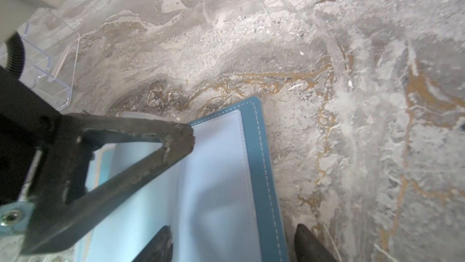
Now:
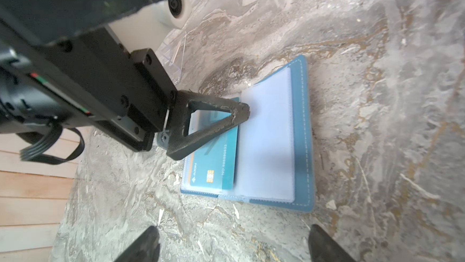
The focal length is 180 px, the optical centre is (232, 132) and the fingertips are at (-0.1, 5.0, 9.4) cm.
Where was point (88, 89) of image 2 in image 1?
out of view
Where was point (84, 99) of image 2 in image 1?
out of view
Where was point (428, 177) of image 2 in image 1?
[402, 247]
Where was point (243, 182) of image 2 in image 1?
out of view
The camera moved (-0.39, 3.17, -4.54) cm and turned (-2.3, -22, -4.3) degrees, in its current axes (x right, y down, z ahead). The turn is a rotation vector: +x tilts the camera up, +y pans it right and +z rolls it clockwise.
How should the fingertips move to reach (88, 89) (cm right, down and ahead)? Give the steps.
Same point in image 1: out of view, so can't triangulate
Depth by eye ≈ 9.2 cm
Right of the camera = (x − centre x) × depth ÷ focal length = (88 − 232) × 9.2 ÷ 180 = -7.4 cm
Down from the camera = (y − centre y) × depth ÷ focal length = (89 − 132) × 9.2 ÷ 180 = -2.2 cm
Offset = (right, down, depth) − fingertips = (-7.4, -2.2, 9.2) − (-0.1, 5.0, 9.4) = (-7.3, -7.2, -0.2) cm
Between the fingers? no
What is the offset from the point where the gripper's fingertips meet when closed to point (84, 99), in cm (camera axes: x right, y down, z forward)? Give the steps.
Same point in image 1: out of view, so can't triangulate
Depth by eye ≈ 9.5 cm
Right of the camera = (x − centre x) × depth ÷ focal length = (84 − 232) × 9.5 ÷ 180 = -7.8 cm
Down from the camera = (y − centre y) × depth ÷ focal length = (99 − 132) × 9.5 ÷ 180 = -1.7 cm
Offset = (right, down, depth) − fingertips = (-7.8, -1.7, 9.5) − (-0.1, 5.0, 9.4) = (-7.7, -6.7, 0.1) cm
Between the fingers? no
